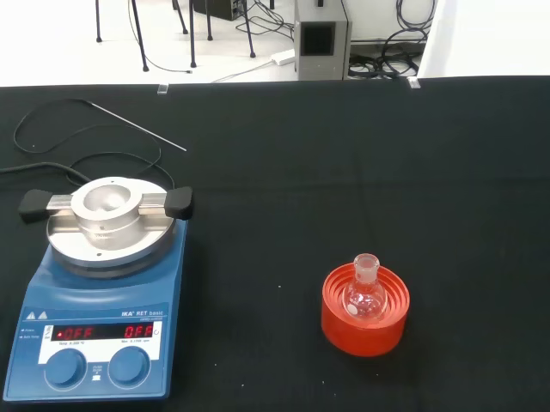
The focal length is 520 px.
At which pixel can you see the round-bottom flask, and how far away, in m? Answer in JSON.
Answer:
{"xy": [365, 292], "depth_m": 0.565}

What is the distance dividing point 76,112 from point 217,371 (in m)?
0.62

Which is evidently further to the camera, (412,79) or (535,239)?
(412,79)

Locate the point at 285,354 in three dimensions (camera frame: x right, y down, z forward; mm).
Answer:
(9, 163, 576)

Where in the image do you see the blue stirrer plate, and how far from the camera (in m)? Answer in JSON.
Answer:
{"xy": [100, 283], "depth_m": 0.582}

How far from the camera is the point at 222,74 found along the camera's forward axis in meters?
2.67

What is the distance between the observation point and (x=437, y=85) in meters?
1.05

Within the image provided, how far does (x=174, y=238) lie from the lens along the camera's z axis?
2.061 feet

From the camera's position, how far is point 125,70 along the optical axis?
2667 millimetres

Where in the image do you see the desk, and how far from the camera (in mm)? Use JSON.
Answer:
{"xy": [429, 171], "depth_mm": 834}

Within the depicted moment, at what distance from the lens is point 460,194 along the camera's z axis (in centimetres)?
78.9

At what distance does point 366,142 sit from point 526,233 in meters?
0.29

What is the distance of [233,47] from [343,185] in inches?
89.99

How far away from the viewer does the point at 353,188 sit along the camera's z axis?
79.9 centimetres

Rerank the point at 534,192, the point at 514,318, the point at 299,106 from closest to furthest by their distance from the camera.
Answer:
1. the point at 514,318
2. the point at 534,192
3. the point at 299,106

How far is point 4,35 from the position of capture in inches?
116.97

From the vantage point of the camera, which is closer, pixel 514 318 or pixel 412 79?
pixel 514 318

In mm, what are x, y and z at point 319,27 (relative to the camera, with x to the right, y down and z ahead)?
(190, -819, 2396)

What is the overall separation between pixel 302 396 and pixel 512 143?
59.5 centimetres

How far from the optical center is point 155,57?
9.165ft
